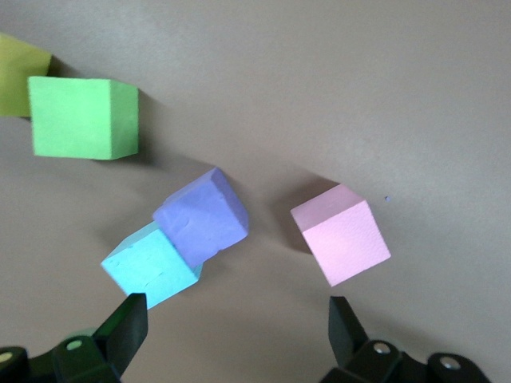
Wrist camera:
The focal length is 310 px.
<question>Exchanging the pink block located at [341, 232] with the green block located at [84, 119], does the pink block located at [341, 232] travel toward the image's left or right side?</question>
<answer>left</answer>
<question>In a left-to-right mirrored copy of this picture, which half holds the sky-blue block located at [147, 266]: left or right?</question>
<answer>right</answer>
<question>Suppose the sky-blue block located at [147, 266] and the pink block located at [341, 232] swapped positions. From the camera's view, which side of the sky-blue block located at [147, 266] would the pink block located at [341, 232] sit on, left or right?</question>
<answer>left</answer>
